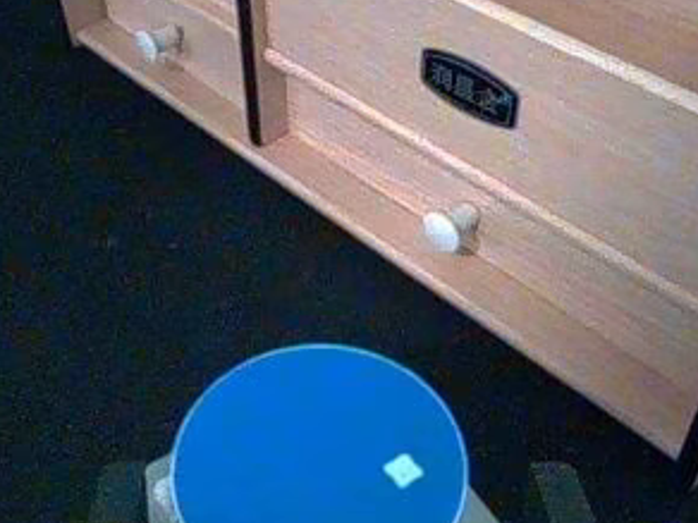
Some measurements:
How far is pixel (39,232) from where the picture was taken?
29.6 centimeters

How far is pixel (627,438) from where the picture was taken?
24.4 centimeters

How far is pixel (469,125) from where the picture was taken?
24.1 centimeters

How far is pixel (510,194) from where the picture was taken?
24.2 centimeters

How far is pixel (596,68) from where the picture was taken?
20.2 centimeters

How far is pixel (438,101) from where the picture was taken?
24.4 centimeters

